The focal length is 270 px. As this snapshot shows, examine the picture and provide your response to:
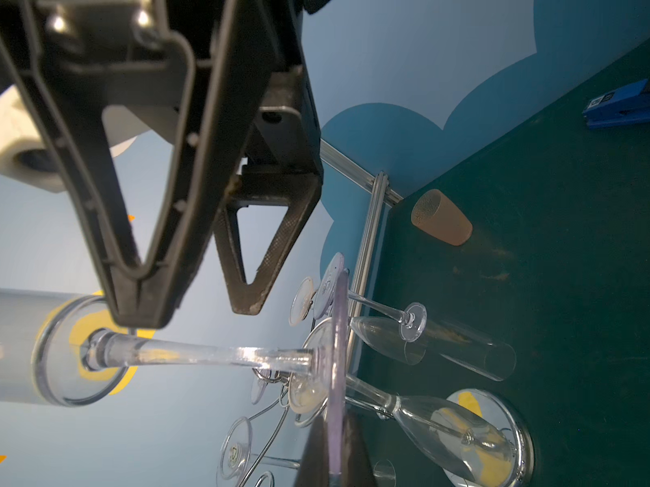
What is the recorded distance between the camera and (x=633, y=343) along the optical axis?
0.989 ft

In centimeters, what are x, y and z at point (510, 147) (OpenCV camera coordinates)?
(39.8, -18.9, 59.9)

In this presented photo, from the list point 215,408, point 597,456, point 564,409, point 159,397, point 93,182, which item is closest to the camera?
point 93,182

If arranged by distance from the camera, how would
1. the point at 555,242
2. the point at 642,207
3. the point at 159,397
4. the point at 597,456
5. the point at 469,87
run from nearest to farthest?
the point at 597,456 < the point at 642,207 < the point at 555,242 < the point at 159,397 < the point at 469,87

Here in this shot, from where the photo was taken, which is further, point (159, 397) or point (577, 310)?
point (159, 397)

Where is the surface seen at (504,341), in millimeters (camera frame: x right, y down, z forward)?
(288, 148, 421)

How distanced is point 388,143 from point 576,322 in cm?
60.1

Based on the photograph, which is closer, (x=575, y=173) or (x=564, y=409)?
(x=564, y=409)

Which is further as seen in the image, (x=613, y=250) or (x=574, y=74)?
(x=574, y=74)

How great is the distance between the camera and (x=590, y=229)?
0.396 m

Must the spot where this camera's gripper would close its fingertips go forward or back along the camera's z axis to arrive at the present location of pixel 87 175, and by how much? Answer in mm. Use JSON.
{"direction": "back", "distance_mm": 21}

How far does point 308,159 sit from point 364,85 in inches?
25.78

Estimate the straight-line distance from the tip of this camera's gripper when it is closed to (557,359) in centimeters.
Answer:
42.2

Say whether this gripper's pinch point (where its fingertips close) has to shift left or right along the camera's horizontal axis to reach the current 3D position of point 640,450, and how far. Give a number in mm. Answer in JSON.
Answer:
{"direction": "right", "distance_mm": 328}

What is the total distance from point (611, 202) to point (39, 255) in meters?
0.911

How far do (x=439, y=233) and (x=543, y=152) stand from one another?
227mm

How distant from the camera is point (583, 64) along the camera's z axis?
1.791ft

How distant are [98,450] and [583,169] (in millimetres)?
906

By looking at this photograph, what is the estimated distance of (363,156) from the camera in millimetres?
870

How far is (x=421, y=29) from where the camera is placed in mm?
578

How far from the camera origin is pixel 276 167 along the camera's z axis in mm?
146

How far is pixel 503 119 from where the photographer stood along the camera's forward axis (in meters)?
0.666

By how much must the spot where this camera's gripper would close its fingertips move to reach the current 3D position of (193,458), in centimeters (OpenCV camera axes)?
(-25.2, 32.3, 39.9)

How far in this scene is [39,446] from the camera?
1.316 feet

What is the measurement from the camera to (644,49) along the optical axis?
46.0 cm

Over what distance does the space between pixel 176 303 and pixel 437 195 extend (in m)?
0.567

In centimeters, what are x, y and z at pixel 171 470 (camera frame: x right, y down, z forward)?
(-28.2, 38.8, 46.7)
